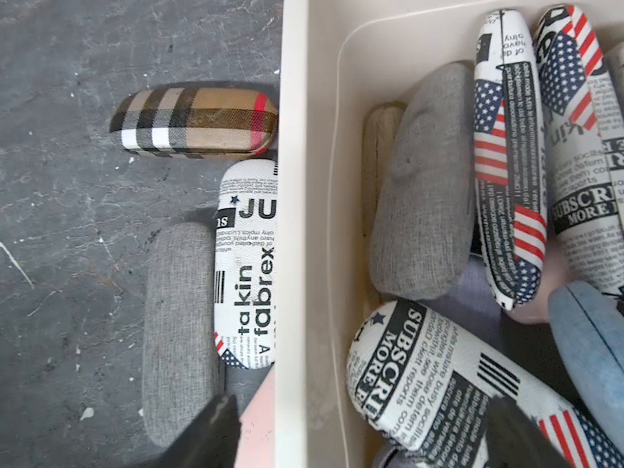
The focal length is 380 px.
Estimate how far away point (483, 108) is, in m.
0.21
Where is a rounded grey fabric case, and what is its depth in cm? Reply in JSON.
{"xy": [423, 190], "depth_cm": 21.3}
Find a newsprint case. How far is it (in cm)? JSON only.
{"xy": [446, 397], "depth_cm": 17.3}
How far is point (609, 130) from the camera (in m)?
0.20
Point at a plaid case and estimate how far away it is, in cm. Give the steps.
Pixel: (196, 122)
Opposite edges: (193, 158), (194, 82)
Size in pixels = √((194 - 193)² + (158 - 82)²) = 76 px
Real size ≈ 6.8 cm
Depth = focal length × real size / size in pixels = 380 × 6.8 / 76 = 34.0 cm
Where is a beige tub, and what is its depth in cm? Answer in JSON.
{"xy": [300, 148], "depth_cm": 16.9}
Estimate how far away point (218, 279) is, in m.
0.30
